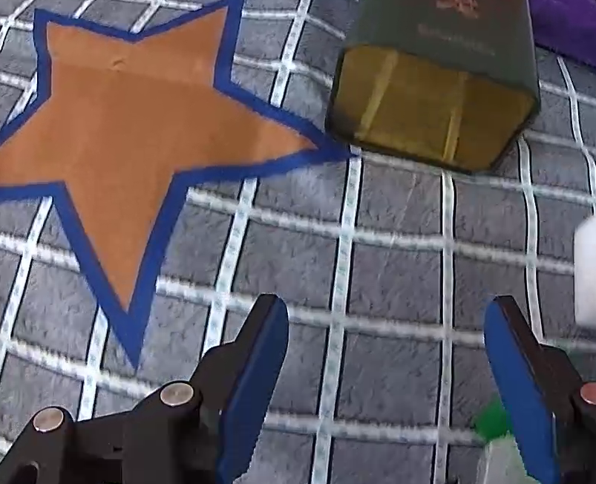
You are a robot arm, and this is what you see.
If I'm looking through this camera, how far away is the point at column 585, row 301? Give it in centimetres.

16.9 cm.

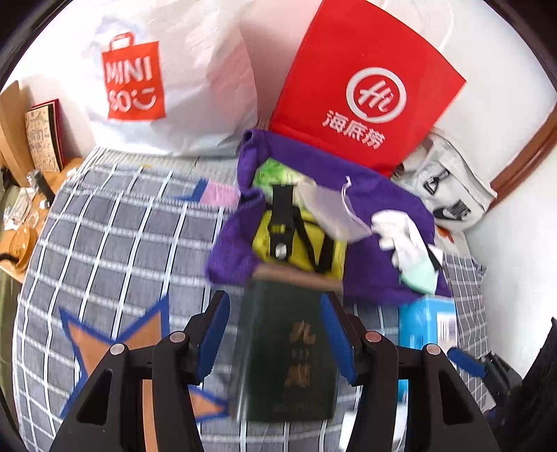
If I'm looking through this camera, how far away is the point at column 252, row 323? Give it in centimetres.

14.0 cm.

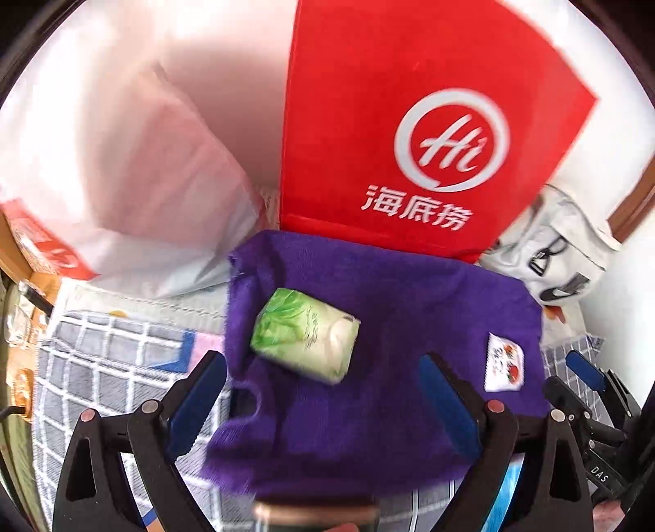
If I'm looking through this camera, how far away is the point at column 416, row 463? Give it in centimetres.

16.5 cm.

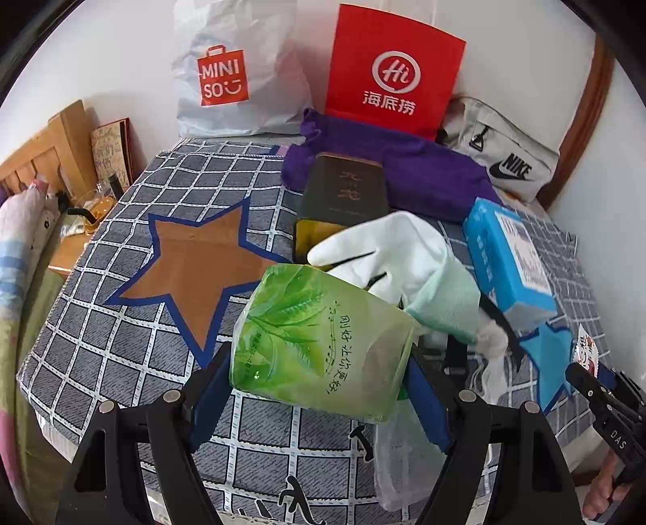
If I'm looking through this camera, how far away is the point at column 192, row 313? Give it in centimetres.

19.0 cm.

